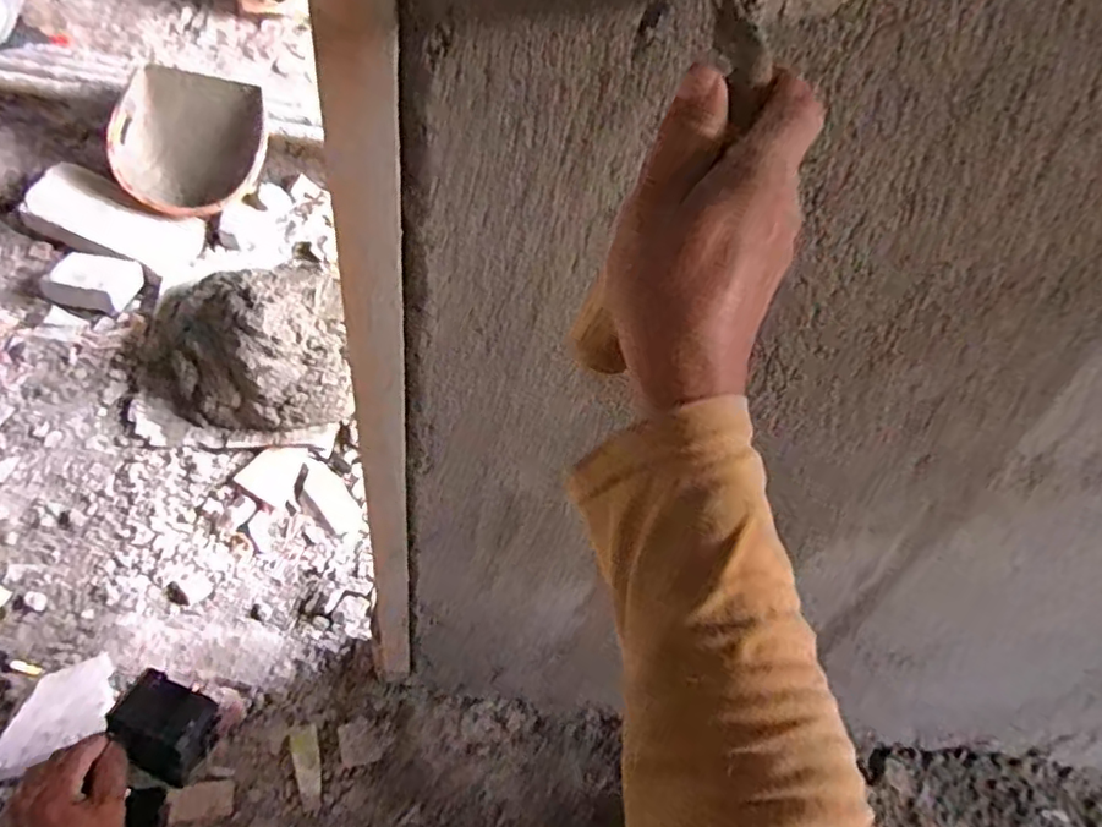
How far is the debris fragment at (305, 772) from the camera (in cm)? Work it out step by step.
Opposite edges: (300, 724), (312, 810)
True size ≈ 16.1 cm
Size in the image = √((312 − 300)² + (810 − 724)²) = 87 px
Focal length ≈ 720 px
Depth = focal length × true size / size in the image = 720 × 16.1 / 87 = 133.2 cm
